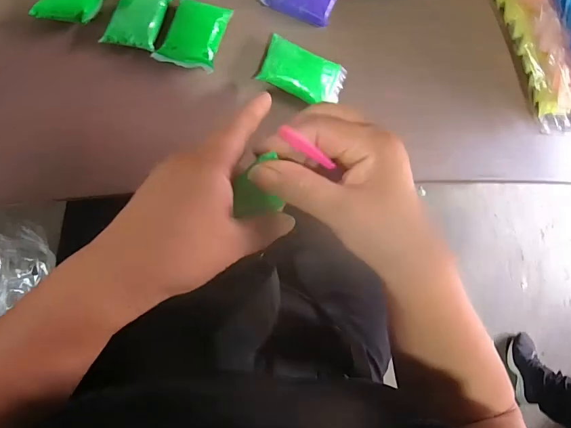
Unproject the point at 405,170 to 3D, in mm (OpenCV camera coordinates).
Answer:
(75, -27, 249)

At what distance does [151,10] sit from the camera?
32.1 centimetres

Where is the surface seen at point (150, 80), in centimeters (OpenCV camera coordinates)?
(-11.5, -11.9, 33.8)

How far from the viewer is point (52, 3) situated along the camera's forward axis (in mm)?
289

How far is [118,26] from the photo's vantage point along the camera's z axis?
1.033 feet

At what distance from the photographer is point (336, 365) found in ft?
1.059

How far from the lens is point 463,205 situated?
1.164 m

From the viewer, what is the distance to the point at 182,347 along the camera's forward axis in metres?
0.275

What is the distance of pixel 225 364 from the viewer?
28.0 cm

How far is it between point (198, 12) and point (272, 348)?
11.46 inches

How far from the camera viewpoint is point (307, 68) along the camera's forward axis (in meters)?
0.353

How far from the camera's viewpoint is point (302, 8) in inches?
14.11

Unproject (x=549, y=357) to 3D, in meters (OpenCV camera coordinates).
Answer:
(1.018, 0.508, 1.279)
